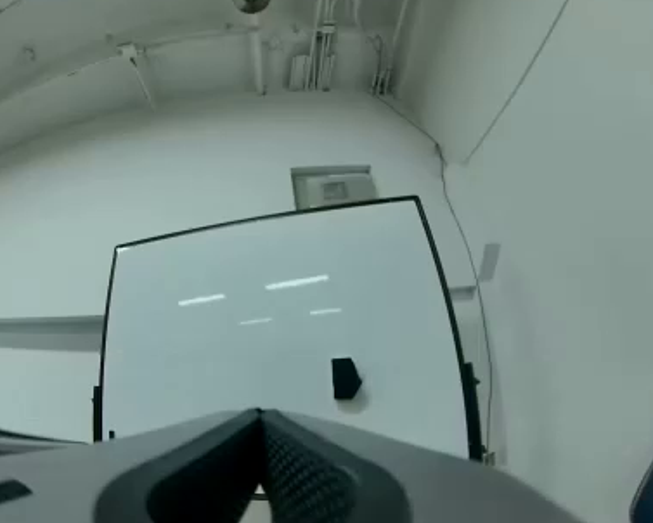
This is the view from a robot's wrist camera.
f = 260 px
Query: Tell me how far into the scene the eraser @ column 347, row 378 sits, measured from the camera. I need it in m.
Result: Estimated at 0.664 meters.
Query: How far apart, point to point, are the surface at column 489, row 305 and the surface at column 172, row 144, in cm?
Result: It comes to 198.3 centimeters.
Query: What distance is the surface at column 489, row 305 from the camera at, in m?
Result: Estimated at 1.251 meters.
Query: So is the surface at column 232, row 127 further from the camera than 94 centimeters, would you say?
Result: yep
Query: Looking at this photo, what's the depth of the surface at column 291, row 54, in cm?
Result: It's roughly 154.2 centimeters from the lens.
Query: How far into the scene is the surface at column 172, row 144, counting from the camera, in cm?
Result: The surface at column 172, row 144 sits about 136.6 centimeters away.
